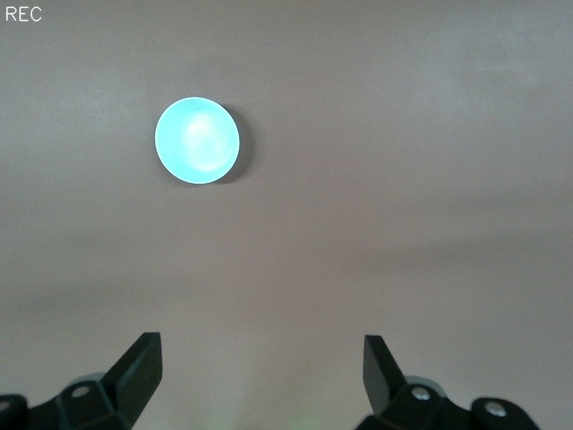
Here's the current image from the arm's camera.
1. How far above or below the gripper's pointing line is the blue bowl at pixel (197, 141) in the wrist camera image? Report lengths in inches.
up 5.2 inches
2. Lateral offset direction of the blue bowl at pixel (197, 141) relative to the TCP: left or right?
left
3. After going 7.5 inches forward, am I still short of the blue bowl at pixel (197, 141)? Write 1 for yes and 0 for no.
1
